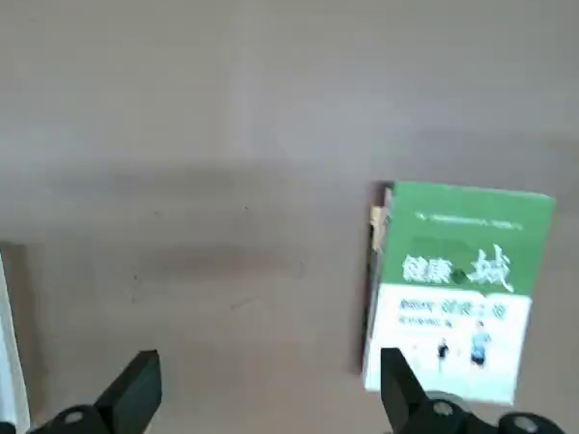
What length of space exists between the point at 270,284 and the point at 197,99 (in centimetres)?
22.5

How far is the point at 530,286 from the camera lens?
1.323 ft

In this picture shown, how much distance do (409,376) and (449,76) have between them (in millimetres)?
389

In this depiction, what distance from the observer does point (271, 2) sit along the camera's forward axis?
0.395 meters

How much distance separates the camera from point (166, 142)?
416 millimetres

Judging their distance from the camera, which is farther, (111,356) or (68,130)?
(111,356)

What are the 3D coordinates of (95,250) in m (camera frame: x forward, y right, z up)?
(0.434, -0.225, -0.039)

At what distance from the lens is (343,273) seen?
1.456 ft

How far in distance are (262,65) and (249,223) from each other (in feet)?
0.574

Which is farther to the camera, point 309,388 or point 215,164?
point 309,388

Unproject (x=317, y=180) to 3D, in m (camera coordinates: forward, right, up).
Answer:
(0.426, 0.032, 0.042)

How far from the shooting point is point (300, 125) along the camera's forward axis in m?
0.416

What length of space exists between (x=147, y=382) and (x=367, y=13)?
1.339ft

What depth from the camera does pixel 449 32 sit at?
1.323ft

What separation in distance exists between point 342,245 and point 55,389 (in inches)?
15.50

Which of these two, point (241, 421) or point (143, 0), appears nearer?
point (143, 0)

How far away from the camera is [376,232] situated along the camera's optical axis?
1.392ft

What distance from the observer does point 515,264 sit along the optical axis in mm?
400

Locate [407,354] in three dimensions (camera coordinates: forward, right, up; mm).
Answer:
(419, 133, -155)

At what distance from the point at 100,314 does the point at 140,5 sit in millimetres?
350

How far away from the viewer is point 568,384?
1.555 ft
